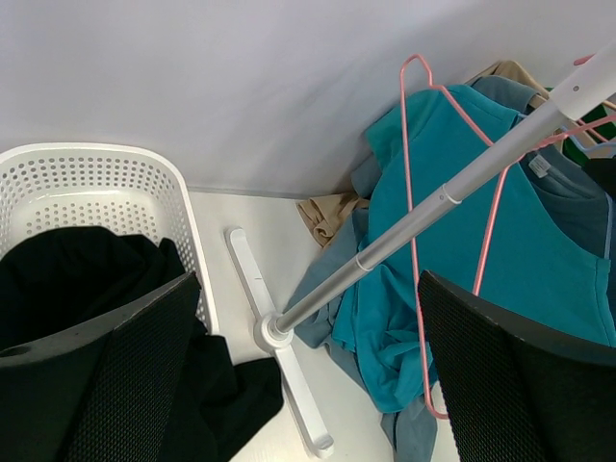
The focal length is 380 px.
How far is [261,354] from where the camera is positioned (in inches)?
22.50

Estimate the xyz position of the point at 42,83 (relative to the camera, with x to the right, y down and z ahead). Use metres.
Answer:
(-0.316, -0.177, 0.438)

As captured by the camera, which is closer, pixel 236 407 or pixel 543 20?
pixel 236 407

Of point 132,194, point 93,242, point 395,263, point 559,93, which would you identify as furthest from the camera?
point 395,263

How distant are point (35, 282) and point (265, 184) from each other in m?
0.412

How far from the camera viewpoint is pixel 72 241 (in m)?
0.445

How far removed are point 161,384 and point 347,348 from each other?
0.550 m

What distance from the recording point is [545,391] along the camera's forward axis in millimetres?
69

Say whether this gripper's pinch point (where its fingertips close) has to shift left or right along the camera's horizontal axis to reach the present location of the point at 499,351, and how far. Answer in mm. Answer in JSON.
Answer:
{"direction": "right", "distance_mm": 45}

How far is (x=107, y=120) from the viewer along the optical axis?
0.506 m

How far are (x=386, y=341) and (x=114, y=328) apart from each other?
606 millimetres

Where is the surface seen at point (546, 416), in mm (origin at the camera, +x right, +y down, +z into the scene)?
(44, 34, 69)

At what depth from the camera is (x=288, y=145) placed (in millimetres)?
648

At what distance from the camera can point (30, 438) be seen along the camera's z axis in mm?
64

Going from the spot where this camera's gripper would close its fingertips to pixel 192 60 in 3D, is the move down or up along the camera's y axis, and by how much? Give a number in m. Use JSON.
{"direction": "up", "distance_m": 0.232}

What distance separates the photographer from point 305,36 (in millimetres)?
471

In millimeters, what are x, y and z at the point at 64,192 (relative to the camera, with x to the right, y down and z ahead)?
(-364, -61, 550)

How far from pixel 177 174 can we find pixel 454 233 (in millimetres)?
423

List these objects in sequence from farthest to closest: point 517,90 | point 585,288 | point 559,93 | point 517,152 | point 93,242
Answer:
1. point 517,90
2. point 93,242
3. point 585,288
4. point 517,152
5. point 559,93

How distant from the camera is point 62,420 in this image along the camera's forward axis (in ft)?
0.224

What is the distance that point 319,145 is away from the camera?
2.193 ft

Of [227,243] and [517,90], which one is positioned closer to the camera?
[517,90]

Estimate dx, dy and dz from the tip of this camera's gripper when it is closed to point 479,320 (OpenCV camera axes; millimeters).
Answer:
(45, 4, -54)

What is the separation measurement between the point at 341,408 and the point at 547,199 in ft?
1.387

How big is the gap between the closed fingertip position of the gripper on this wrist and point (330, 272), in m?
0.544

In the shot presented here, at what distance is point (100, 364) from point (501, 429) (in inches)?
3.57

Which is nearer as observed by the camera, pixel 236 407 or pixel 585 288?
pixel 585 288
